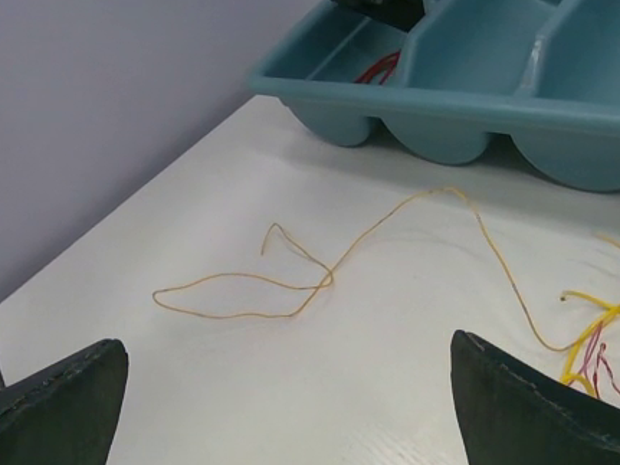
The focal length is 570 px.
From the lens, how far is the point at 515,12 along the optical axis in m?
0.580

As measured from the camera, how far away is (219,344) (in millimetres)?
456

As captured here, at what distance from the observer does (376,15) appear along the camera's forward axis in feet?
1.722

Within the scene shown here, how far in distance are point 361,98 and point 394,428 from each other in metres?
0.251

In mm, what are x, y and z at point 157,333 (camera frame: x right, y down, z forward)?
(-134, 89, 495)

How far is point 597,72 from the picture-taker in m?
0.463

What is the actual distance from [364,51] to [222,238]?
0.850 ft

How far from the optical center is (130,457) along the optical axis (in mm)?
410

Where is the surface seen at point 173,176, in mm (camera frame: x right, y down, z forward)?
(-163, -66, 683)

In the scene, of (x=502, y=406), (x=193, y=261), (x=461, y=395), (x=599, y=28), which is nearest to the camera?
(x=502, y=406)

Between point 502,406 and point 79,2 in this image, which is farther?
point 79,2

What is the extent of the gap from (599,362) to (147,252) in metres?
0.435

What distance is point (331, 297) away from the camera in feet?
1.453

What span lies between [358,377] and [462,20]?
357 millimetres

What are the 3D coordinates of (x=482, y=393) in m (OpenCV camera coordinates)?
(0.038, 0.035, 0.122)

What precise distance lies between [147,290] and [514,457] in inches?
19.10

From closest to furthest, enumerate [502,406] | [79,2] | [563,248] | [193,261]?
[502,406] → [563,248] → [193,261] → [79,2]

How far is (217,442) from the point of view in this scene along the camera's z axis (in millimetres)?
388

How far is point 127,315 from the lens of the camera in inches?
20.90

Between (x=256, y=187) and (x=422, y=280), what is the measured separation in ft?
0.771

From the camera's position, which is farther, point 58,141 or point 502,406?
point 58,141

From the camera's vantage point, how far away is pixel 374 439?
0.344 metres
